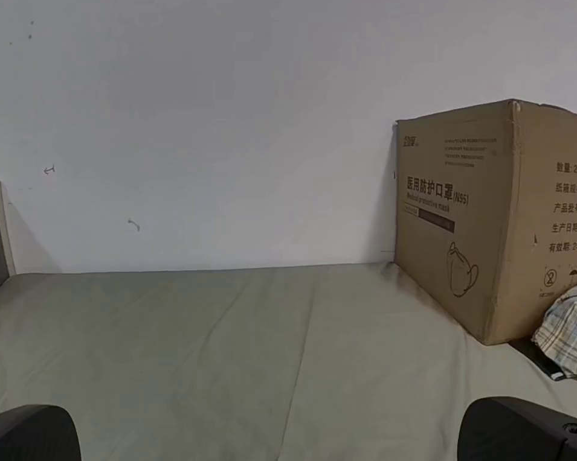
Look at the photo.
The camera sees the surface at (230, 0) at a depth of 96.4 centimetres.
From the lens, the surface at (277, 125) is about 107.5 centimetres away.
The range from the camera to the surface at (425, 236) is 94.0 centimetres.
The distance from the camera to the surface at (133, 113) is 103.4 centimetres.
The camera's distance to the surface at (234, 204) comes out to 112.3 centimetres.
